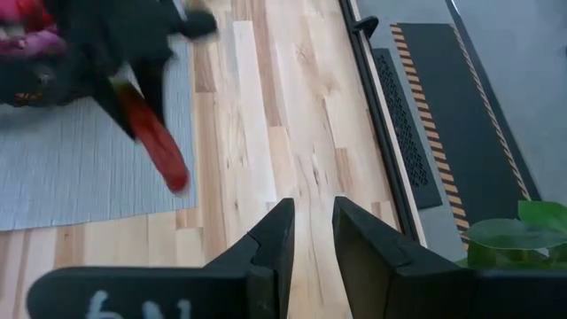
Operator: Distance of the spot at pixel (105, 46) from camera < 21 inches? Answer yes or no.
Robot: Yes.
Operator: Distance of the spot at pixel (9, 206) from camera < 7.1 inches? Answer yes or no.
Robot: No.
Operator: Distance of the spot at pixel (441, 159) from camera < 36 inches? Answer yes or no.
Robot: No.
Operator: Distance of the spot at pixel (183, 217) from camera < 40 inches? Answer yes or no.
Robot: Yes.
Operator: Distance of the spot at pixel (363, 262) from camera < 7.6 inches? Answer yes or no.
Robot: Yes.
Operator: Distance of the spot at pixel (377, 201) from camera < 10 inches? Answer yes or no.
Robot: No.
